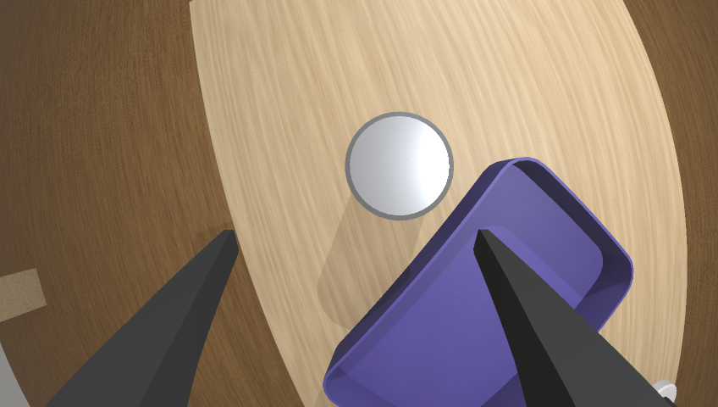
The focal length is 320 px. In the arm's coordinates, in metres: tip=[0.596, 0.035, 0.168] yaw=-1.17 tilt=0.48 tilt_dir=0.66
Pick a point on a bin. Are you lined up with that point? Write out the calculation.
Bin: at (455, 305)
Spot straight below the gripper: (375, 214)
Offset right in the picture ≈ 0.078 m
Offset up in the picture ≈ -0.107 m
Picture right, in the arm's axes = (cos(yaw), sin(yaw)) = (cos(-1.17), sin(-1.17)) = (0.390, -0.921)
Picture up, in the arm's axes = (-sin(yaw), cos(yaw)) = (0.921, 0.390)
Move = offset right * picture right + offset up * picture up = 0.078 * (0.390, -0.921) + (-0.107) * (0.921, 0.390) = (-0.068, -0.114) m
Goal = tip + move = (0.596, 0.035) + (-0.068, -0.114) = (0.528, -0.079) m
Length of the move = sqrt((-0.068)^2 + (-0.114)^2) = 0.133 m
Lined up (within 0.02 m)? 0.133 >= 0.02, so no
